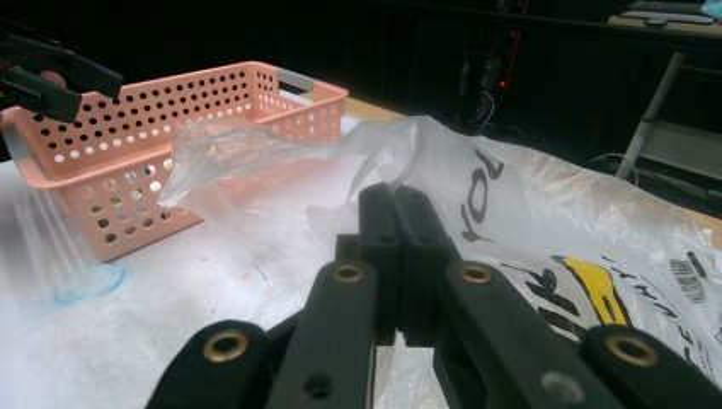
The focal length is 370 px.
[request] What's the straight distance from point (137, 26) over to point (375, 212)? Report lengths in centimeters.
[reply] 128.7 centimeters
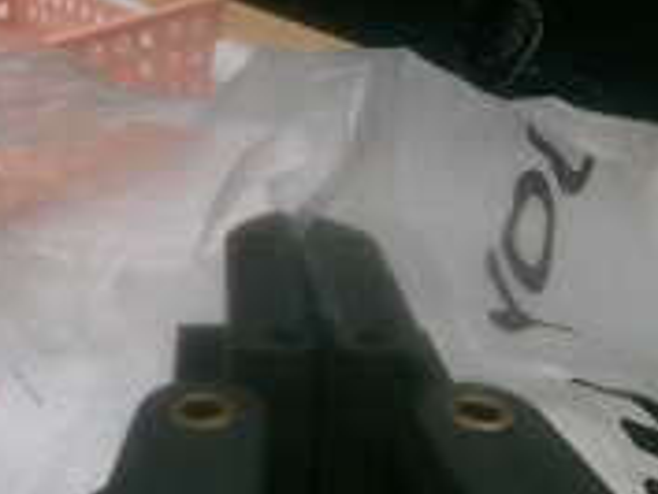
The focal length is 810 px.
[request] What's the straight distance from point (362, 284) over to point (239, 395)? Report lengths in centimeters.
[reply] 2.6 centimeters
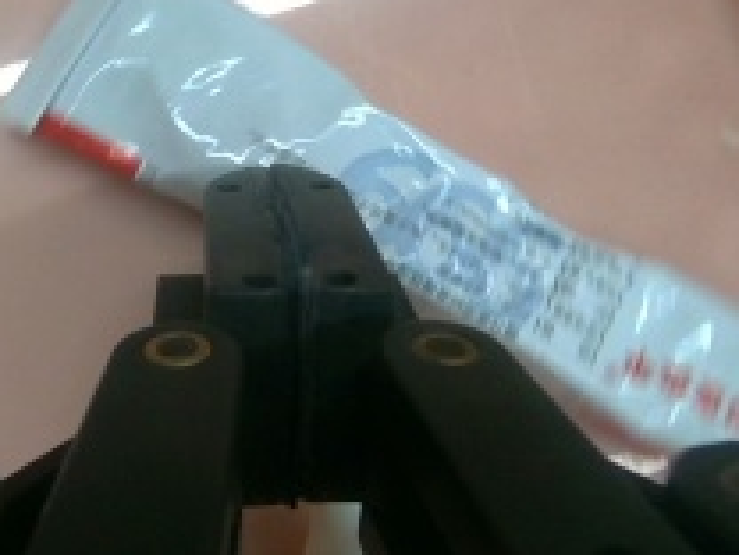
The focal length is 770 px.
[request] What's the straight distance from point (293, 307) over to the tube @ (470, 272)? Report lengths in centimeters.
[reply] 3.0 centimeters
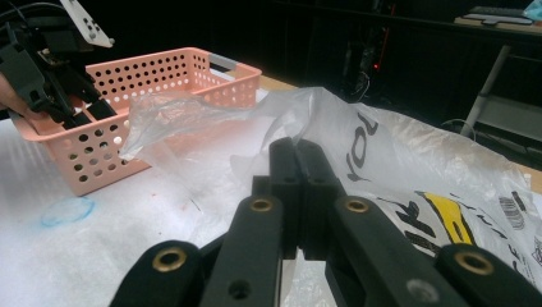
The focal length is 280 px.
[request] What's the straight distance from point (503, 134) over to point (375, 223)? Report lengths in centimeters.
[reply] 174.2 centimeters
